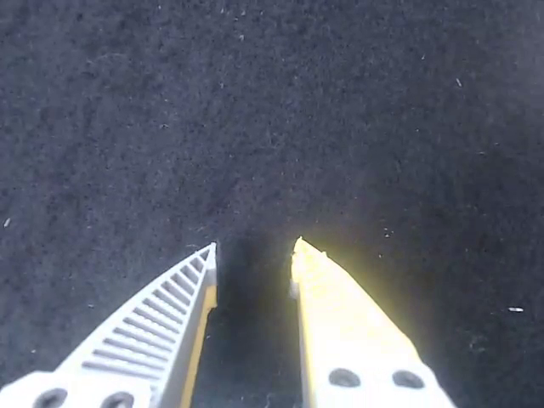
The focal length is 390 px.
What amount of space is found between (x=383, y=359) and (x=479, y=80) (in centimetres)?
10.8

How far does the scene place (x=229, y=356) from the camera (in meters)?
0.124

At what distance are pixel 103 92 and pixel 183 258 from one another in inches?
2.51

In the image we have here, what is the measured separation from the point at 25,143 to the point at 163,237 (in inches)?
2.25

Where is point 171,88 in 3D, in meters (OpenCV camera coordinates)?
(-0.032, -0.038, 0.134)

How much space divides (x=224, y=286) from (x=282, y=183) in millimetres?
39

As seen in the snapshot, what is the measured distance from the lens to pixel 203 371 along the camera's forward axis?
0.124 metres

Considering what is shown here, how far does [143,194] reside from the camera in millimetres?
130

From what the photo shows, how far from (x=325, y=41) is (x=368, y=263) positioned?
0.260ft

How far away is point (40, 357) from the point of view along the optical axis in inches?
4.87

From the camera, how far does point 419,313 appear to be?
0.127 meters

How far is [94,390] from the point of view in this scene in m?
0.067

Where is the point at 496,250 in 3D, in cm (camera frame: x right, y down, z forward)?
(7.8, 1.7, 12.9)

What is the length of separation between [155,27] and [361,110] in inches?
3.09

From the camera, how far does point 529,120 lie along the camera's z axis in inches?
5.31

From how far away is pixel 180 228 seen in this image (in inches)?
5.07

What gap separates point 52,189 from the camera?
130 mm

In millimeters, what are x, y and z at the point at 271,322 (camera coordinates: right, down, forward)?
(3, 40, 126)
